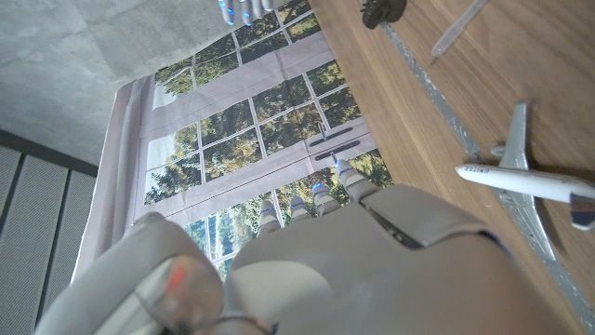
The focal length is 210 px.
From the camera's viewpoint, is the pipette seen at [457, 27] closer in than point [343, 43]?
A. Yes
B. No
A. Yes
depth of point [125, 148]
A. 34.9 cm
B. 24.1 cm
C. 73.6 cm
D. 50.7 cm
C. 73.6 cm
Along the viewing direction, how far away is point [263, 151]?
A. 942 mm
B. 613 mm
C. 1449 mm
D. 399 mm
B. 613 mm
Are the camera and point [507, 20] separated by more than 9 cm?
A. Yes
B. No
A. Yes
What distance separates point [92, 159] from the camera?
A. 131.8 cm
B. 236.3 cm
A. 131.8 cm
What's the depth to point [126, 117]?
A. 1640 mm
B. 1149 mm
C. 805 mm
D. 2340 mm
C. 805 mm
